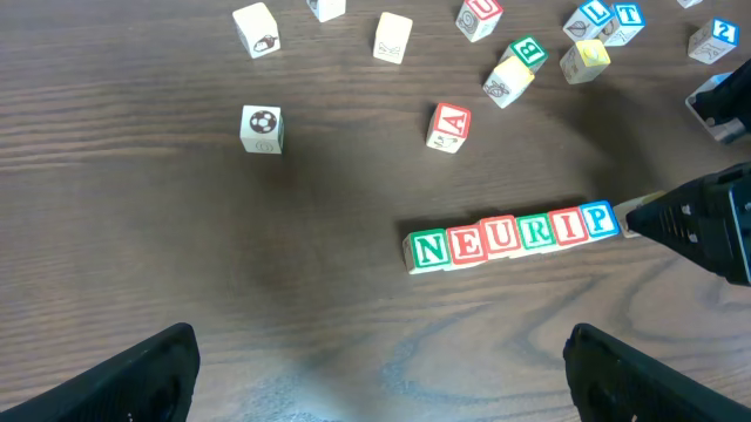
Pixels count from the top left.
[request] After a left-right flip of the picture, where would the soccer-ball block at column 262, row 127 sit relative to the cube at column 716, row 39: right or left?
[reply] Right.
[request] Printing this photo line by line beginning at the top, would the cube at column 716, row 39 start printing earlier than the soccer-ball block at column 262, row 127?
[reply] Yes.
[request] Which way, left or right, would the green-lettered block at column 426, row 245 travel in the picture if someone kicked it straight at the soccer-ball block at column 262, row 127?
[reply] Left.
[request] If the frame stays fixed, which way must the picture move to put the cube at column 716, row 39 in the centre, left or right?
[reply] Left.
